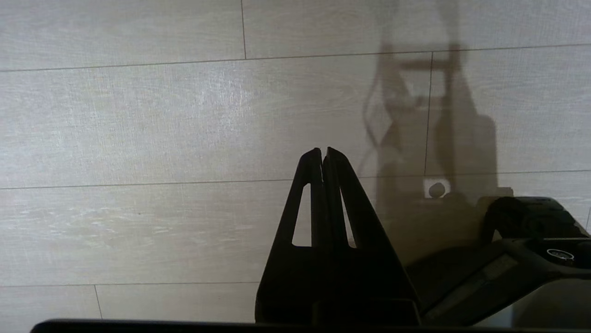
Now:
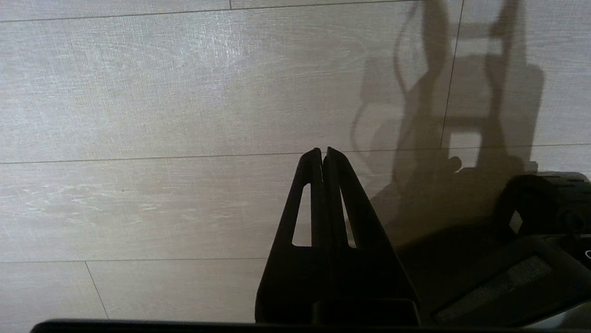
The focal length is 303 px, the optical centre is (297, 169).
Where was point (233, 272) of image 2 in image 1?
[236, 297]
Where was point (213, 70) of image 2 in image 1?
[228, 107]
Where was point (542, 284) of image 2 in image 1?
[510, 275]
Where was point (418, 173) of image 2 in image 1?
[406, 197]
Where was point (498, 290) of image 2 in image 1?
[476, 286]
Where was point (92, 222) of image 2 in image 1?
[107, 245]
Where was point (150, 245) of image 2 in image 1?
[159, 268]
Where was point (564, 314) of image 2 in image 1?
[528, 297]
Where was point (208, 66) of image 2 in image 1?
[224, 104]
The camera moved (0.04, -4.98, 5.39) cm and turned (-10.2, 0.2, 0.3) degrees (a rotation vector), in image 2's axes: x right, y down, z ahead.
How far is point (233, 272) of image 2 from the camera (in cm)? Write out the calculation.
Match in image 1: (236, 297)
Lens distortion: small
Without the rotation = (236, 297) rotated by (10.2, -0.2, -0.3) degrees = (239, 238)
Shift in y = 238 - 272 = -34 px
Pixels from centre = 238 - 169 = 69 px
Depth = (focal length · move down - pixels from centre · move ahead) / shift = (303 · (-4.98) - 69 · 5.39) / (-34) = (-1508.94 - 371.91) / (-34) = -1880.85 / (-34) = 55.3 cm
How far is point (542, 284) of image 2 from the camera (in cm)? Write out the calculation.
Match in image 1: (510, 275)
Lens distortion: small
Without the rotation = (510, 275) rotated by (10.2, -0.2, -0.3) degrees = (500, 216)
Shift in y = 216 - 284 = -68 px
Pixels from centre = 216 - 169 = 47 px
Depth = (focal length · move down - pixels from centre · move ahead) / shift = (303 · (-4.98) - 47 · 5.39) / (-68) = (-1508.94 - 253.33) / (-68) = -1762.27 / (-68) = 25.9 cm
